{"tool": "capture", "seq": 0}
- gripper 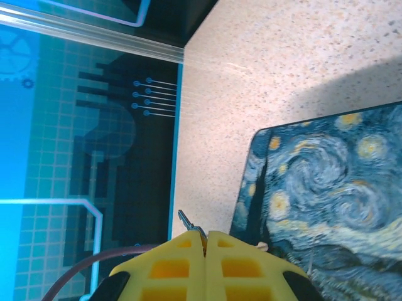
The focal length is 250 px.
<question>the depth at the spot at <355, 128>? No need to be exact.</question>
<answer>147 mm</answer>
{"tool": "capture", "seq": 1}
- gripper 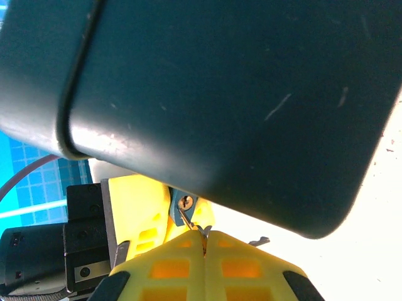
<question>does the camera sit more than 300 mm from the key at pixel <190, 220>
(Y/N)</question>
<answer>N</answer>
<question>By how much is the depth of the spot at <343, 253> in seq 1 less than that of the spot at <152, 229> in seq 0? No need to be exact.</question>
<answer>614 mm</answer>
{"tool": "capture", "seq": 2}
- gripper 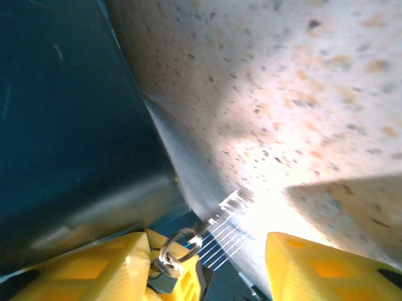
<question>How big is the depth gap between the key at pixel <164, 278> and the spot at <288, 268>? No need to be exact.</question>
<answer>29 mm</answer>
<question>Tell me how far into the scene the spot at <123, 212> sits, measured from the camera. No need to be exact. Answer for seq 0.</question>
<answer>764 mm</answer>
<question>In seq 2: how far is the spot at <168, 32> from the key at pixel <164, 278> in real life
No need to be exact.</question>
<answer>95 mm</answer>
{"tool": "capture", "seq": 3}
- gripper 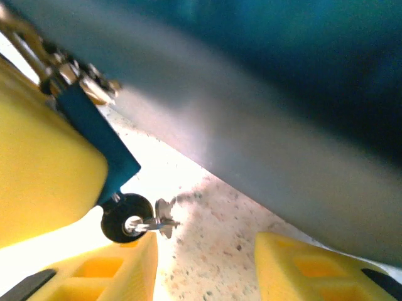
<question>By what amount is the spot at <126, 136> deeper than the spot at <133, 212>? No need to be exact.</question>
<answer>52 mm</answer>
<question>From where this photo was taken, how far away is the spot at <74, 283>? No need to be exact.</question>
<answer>59 mm</answer>
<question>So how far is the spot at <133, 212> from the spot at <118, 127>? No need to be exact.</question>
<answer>65 mm</answer>
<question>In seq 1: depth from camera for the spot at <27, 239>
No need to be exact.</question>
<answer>205 mm</answer>
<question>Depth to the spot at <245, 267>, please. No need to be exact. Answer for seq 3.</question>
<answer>98 mm</answer>
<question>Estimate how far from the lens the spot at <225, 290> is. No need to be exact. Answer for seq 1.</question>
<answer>56 mm</answer>
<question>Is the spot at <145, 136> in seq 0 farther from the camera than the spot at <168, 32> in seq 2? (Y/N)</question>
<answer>Y</answer>
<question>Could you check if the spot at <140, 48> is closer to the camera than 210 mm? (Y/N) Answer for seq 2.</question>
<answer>Y</answer>
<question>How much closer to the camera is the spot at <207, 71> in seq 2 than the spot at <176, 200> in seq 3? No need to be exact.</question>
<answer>25 mm</answer>
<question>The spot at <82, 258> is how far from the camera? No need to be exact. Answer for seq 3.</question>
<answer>70 mm</answer>
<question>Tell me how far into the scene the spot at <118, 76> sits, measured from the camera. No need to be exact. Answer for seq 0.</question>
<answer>773 mm</answer>
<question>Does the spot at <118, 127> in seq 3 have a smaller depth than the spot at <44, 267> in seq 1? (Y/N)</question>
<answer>Y</answer>
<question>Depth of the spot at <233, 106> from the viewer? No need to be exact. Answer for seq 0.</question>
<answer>447 mm</answer>
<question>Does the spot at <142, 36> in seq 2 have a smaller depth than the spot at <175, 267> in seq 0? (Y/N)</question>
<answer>N</answer>
